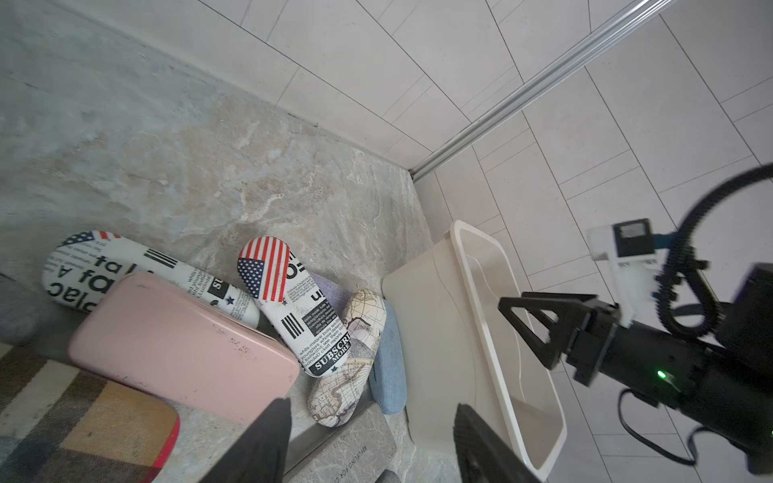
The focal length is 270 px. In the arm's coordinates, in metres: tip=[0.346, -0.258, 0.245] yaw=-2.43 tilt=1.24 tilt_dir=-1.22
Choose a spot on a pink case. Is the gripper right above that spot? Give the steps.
Pink case: at (154, 339)
Going straight down, the gripper lands at: (181, 437)
Offset right in the image ≈ -0.050 m
Offset up in the image ≈ 0.055 m
Image right, in the arm's axes = (cos(yaw), sin(yaw)) = (cos(-2.43), sin(-2.43)) = (-0.757, -0.653)
Image up, in the arm's axes = (-sin(yaw), cos(yaw)) = (0.653, -0.757)
Move = offset right × image right + offset up × image up = -0.050 × (-0.757, -0.653) + 0.055 × (0.653, -0.757) = (0.074, -0.009) m
Goal = tip + move = (0.346, -0.258) + (0.074, -0.009) = (0.420, -0.267) m
Distance to move = √(0.074² + (-0.009)²) = 0.075 m
Lined up (within 0.02 m)? 0.075 ≥ 0.02, so no
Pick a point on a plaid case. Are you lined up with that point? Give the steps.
Plaid case: at (84, 428)
Going straight down, the gripper lands at: (181, 437)
Offset right in the image ≈ -0.065 m
Offset up in the image ≈ 0.000 m
Image right, in the arm's axes = (cos(yaw), sin(yaw)) = (cos(-2.43), sin(-2.43)) = (-0.757, -0.653)
Image up, in the arm's axes = (-sin(yaw), cos(yaw)) = (0.653, -0.757)
Move = offset right × image right + offset up × image up = -0.065 × (-0.757, -0.653) + 0.000 × (0.653, -0.757) = (0.049, 0.042) m
Goal = tip + move = (0.346, -0.258) + (0.049, 0.042) = (0.395, -0.216) m
Distance to move = √(0.049² + 0.042²) = 0.065 m
Lined up (within 0.02 m)? 0.065 ≥ 0.02, so no
